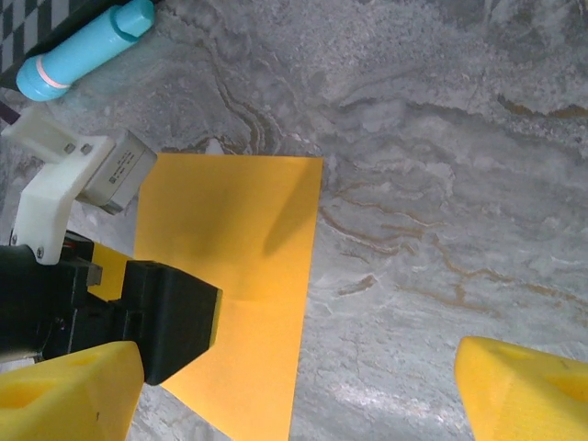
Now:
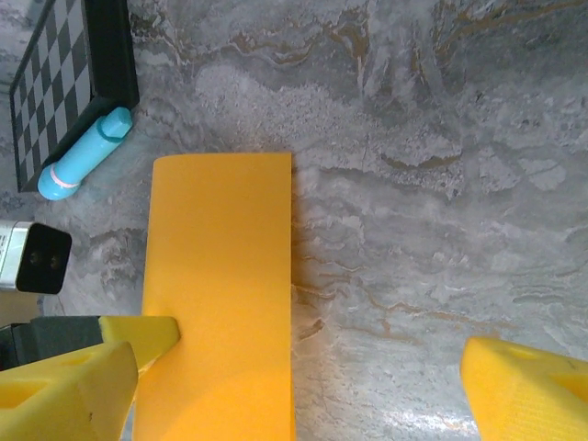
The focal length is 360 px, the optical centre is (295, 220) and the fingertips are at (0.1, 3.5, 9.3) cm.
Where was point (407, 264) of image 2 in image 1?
[505, 226]
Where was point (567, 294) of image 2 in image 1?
out of view
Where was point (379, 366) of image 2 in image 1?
[440, 335]
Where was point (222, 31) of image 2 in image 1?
out of view
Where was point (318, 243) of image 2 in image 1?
[387, 189]
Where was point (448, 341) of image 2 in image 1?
[542, 319]
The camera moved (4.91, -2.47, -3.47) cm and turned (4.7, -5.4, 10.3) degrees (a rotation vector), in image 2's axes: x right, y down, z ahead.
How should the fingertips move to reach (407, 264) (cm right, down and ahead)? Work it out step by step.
In image 1: (505, 226)
Lens distortion: small
Without the rotation = (505, 226) rotated by (-4.7, 5.4, -10.3) degrees = (553, 213)
Disparity in x = 553 - 407 = 146 px
Pixels from centre = 553 - 295 = 258 px
Depth = (focal length * move right - pixels from centre * move ahead) / disparity = (360 * 4.91 - 258 * (-3.47)) / 146 = (1767.6 - (-895.26)) / 146 = 2662.86 / 146 = 18.2 cm
Right of the camera = (x - centre x) * depth / focal length = (407 - 295) * 18.2 / 360 = 5.7 cm
Down from the camera = (y - centre y) * depth / focal length = (264 - 220) * 18.2 / 360 = 2.2 cm
Offset = (right, down, depth) - fingertips = (5.7, 2.2, 18.2) - (0.1, 3.5, 9.3) = (5.6, -1.3, 8.9) cm
If I closed now, would that point be between the fingertips? no
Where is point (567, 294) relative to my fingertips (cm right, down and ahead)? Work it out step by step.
In image 1: out of view, so can't triangulate
Depth by eye: about 13.7 cm
Right of the camera = (x - centre x) * depth / focal length = (567 - 295) * 13.7 / 360 = 10.4 cm
Down from the camera = (y - centre y) * depth / focal length = (294 - 220) * 13.7 / 360 = 2.8 cm
Offset = (right, down, depth) - fingertips = (10.4, 2.8, 13.7) - (0.1, 3.5, 9.3) = (10.3, -0.7, 4.4) cm
If I closed now, would that point be between the fingertips? no
